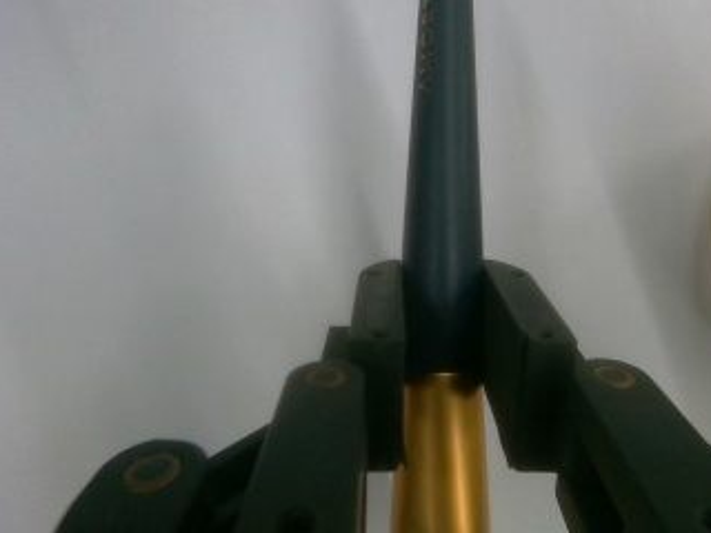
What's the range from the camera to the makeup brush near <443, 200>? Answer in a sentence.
The scene depth at the makeup brush near <443, 200> is 85 mm.
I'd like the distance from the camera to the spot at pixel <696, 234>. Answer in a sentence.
The distance between the lens and the spot at pixel <696, 234> is 156 mm.
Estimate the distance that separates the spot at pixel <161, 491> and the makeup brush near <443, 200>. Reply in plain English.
Straight-line distance, the spot at pixel <161, 491> to the makeup brush near <443, 200>: 60 mm.
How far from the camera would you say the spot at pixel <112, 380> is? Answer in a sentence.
The spot at pixel <112, 380> is at a depth of 151 mm.
